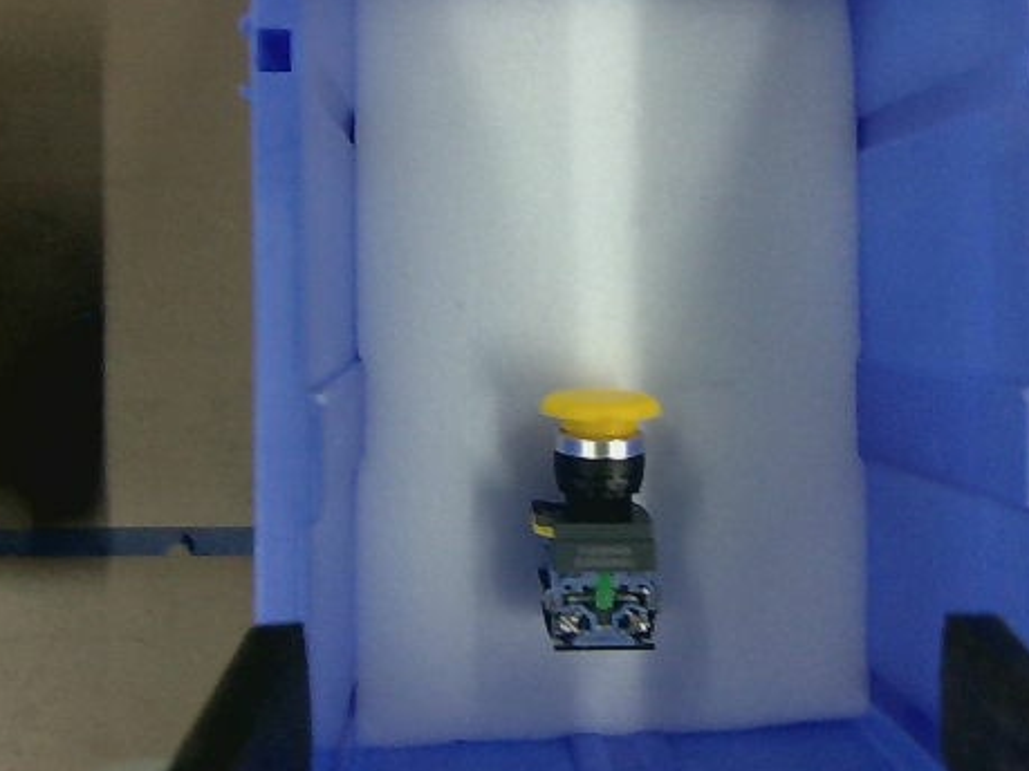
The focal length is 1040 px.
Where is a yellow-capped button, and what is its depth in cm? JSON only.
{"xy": [590, 413], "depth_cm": 32.6}
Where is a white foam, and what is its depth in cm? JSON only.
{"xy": [610, 155], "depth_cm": 36.0}
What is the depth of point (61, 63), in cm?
37.4
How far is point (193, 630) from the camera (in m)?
0.37
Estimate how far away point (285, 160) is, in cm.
24.1
